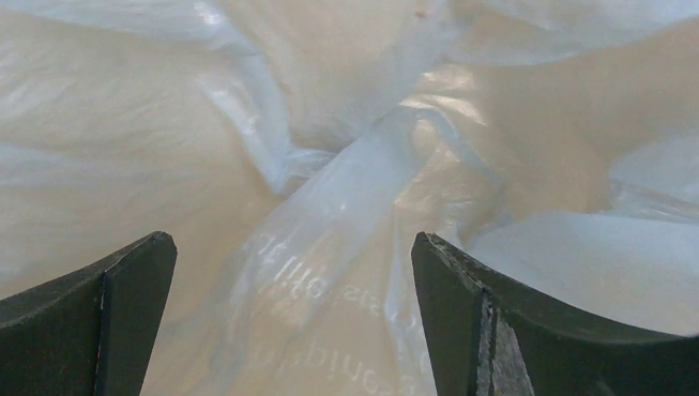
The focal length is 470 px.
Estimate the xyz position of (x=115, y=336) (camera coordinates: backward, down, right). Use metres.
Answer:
(-0.102, 0.032, -0.053)

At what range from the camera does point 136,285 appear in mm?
115

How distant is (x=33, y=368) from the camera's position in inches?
2.81

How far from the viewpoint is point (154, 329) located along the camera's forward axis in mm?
130

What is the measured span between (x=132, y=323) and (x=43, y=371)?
3.8cm

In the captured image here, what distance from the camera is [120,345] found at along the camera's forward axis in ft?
0.343

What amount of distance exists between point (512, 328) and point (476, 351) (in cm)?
1.9

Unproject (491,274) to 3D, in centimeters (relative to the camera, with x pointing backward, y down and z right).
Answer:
(-10.7, 1.7, 3.2)

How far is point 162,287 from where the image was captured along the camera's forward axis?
0.135 m

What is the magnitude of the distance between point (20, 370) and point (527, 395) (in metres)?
0.079

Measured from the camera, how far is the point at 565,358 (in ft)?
0.212

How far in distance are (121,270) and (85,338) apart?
20mm

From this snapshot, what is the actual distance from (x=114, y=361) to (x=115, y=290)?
0.016 meters

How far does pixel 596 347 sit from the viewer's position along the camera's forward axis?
58 mm

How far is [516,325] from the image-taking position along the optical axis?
0.080 meters

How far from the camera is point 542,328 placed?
73mm

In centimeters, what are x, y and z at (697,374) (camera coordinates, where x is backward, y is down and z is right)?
(-4.8, 1.7, 3.4)

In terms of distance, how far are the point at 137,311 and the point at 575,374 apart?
9.9cm
